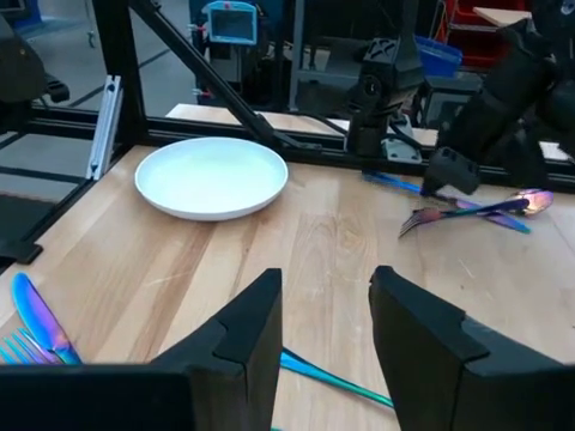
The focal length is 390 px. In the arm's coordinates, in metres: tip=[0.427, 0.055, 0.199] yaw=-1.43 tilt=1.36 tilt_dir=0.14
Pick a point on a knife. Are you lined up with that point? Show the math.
Knife: at (36, 315)
Going straight down, the gripper lands: below the image
Gap right in the image ≈ -0.223 m
Gap up in the image ≈ 0.152 m
Image right, in the arm's axes = (cos(yaw), sin(yaw)) = (cos(-1.43), sin(-1.43)) = (0.140, -0.990)
Image up, in the arm's axes = (-sin(yaw), cos(yaw)) = (0.990, 0.140)
Move = gap right × image right + gap up × image up = -0.223 × (0.140, -0.990) + 0.152 × (0.990, 0.140) = (0.119, 0.242) m
Target = tip + move = (0.427, 0.055) + (0.119, 0.242) = (0.546, 0.297) m
Distance to move = √(0.119² + 0.242²) = 0.270 m
Lined up (within 0.02 m)? 0.270 ≥ 0.02, so no
